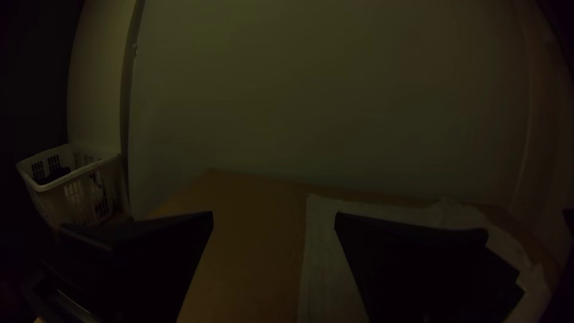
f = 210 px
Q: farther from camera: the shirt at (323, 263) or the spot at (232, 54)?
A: spot at (232, 54)
